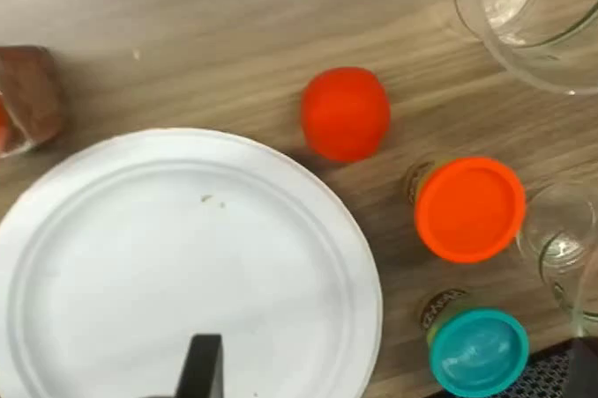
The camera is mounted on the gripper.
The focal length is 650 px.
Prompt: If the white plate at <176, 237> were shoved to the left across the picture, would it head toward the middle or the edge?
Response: the edge

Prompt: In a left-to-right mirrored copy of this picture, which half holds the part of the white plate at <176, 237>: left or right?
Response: right

